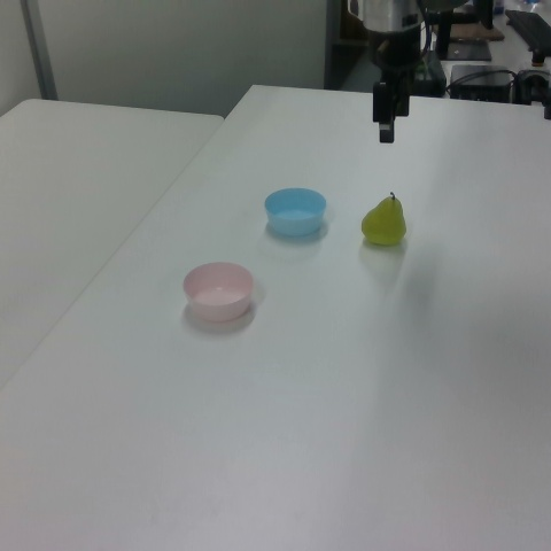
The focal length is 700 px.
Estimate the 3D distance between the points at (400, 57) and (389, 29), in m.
0.048
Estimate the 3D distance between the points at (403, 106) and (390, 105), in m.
0.126
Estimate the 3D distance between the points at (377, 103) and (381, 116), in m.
0.024
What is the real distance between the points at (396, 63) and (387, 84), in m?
0.032
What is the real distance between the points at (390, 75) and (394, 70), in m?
0.008
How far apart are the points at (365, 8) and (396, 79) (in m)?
0.113
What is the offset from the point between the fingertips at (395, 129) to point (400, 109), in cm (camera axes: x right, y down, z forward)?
1.4, -3.7, 2.3
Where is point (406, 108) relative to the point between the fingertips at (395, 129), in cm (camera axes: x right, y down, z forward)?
2.3, -3.7, 1.7
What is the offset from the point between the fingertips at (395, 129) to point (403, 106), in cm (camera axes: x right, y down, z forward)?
1.7, -4.1, 1.7
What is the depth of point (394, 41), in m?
0.998
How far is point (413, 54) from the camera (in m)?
1.015
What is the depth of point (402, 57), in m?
1.011
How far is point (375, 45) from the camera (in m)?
1.016
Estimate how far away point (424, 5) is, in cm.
87.9
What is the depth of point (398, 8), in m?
0.963
